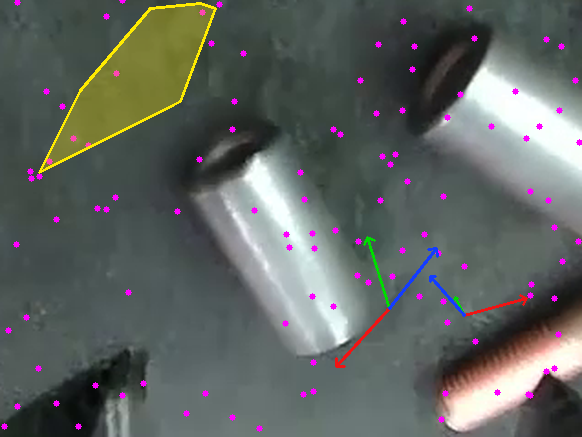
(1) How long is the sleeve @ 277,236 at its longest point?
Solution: around 4.2 centimetres
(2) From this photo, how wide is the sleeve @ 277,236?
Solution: around 1.8 centimetres
